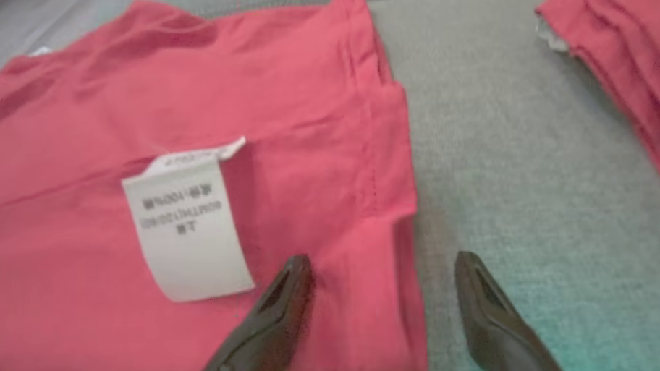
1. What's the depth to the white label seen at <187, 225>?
Roughly 96 mm from the viewpoint.
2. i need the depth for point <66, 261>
Roughly 125 mm from the viewpoint.
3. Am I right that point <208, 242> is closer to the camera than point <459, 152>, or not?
Yes.
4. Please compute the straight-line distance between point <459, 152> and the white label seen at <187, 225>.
The distance is about 92 mm.
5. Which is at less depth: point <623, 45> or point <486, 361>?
Point <486, 361>.
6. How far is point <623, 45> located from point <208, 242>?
Just about 146 mm.
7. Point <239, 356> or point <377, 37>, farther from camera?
Point <377, 37> is further.
